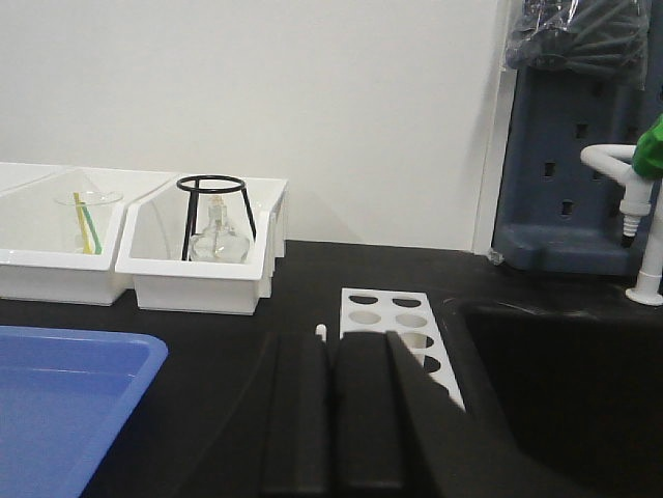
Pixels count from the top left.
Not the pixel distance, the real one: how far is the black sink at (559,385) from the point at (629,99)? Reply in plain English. From the black sink at (559,385) to the point at (629,99) it is 39.6 centimetres.
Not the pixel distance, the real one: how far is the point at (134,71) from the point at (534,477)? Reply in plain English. From the point at (134,71) to the point at (534,477) it is 80.5 centimetres.
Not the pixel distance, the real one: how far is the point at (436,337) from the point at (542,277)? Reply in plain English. From the point at (436,337) to the point at (542,277) it is 41.4 centimetres.
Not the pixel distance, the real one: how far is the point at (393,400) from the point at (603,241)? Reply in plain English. From the point at (393,400) to the point at (603,241) it is 73.4 centimetres.
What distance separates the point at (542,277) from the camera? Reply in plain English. The scene depth at the point at (542,277) is 70.7 centimetres.
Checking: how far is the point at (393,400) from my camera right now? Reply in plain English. From the viewpoint of this photo, the point at (393,400) is 8.9 centimetres away.
